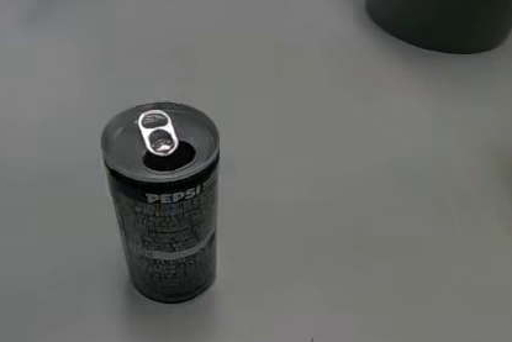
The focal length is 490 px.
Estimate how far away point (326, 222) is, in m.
0.326
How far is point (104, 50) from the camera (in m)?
0.425
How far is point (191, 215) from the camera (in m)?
0.223
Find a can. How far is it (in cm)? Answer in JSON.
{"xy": [162, 174], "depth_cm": 20.4}
